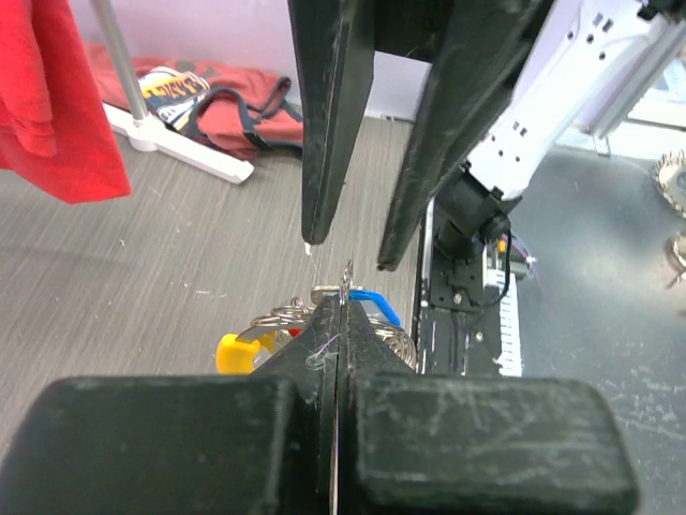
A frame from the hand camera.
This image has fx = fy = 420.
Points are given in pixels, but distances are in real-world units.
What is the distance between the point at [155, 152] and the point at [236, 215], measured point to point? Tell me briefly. About 176 mm, straight-line.
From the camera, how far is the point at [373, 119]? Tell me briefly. Estimated at 716 mm.
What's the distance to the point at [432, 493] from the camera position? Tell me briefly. Looks like 30 mm.
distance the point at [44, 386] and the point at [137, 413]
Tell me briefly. Just about 537 mm.
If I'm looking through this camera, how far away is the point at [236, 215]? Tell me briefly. Approximately 591 mm.
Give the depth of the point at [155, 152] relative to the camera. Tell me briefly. Depth: 639 mm.
